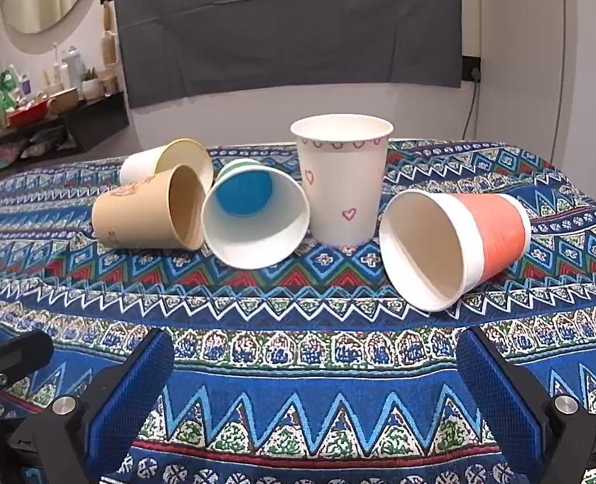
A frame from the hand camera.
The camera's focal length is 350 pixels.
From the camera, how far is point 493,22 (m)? 0.802 meters
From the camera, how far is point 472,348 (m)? 0.097 meters
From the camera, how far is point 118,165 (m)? 0.507 meters
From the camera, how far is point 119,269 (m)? 0.262 meters
